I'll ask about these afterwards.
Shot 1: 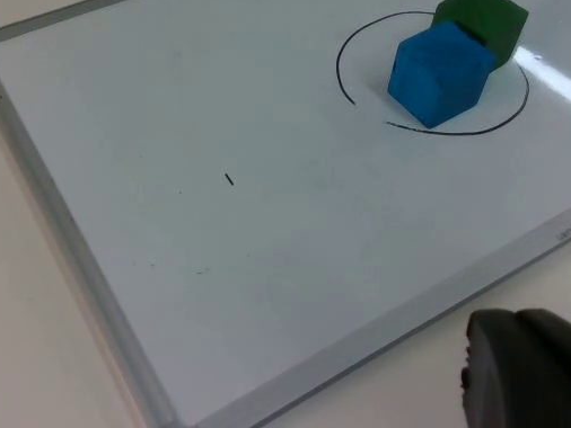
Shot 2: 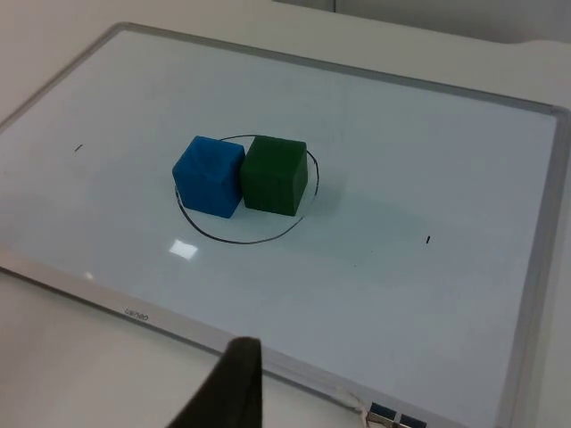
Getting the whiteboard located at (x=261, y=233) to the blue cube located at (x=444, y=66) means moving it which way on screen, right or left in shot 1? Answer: Right
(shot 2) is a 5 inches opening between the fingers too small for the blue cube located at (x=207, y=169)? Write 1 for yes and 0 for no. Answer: 0
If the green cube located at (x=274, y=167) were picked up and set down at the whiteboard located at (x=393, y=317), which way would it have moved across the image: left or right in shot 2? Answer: Right
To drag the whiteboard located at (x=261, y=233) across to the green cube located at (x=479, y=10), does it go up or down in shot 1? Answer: Up
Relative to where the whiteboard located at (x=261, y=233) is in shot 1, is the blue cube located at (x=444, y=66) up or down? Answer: Up
